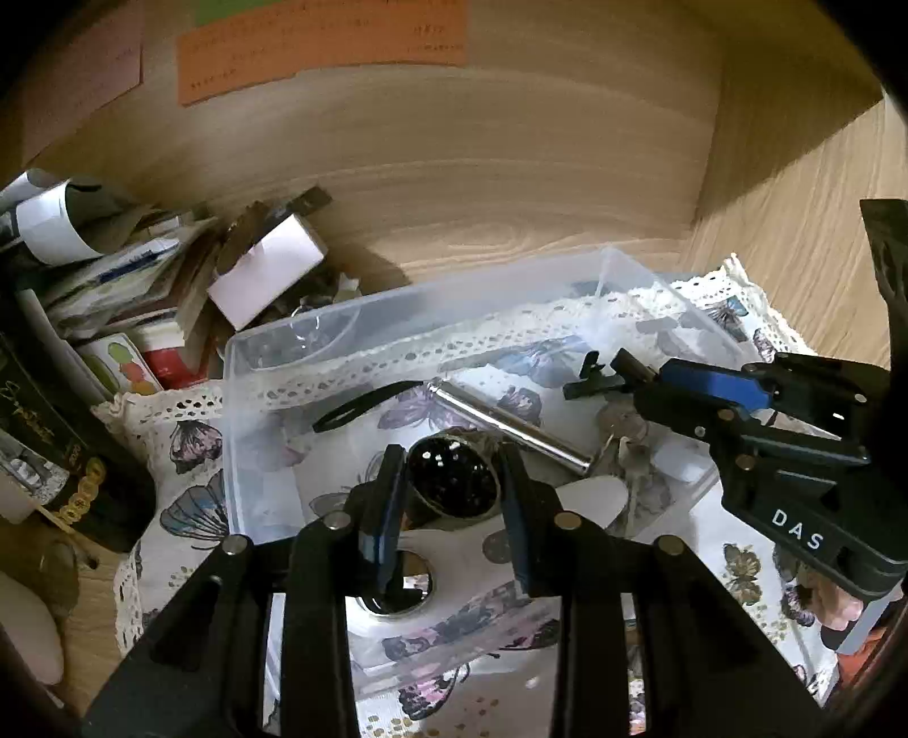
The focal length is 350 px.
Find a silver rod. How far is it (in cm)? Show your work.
Location: (455, 398)
Endpoints: (426, 384), (591, 468)
Apparent span = sqrt((591 - 426)^2 + (468 - 384)^2) = 185 px
Real span: about 10.6 cm
Distance = focal length * real span / apparent span = 350 * 10.6 / 185 = 20.1 cm
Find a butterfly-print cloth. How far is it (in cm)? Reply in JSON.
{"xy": [720, 539], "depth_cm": 14.1}
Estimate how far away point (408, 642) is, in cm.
11.5
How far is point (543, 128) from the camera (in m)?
0.23
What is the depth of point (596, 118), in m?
0.23
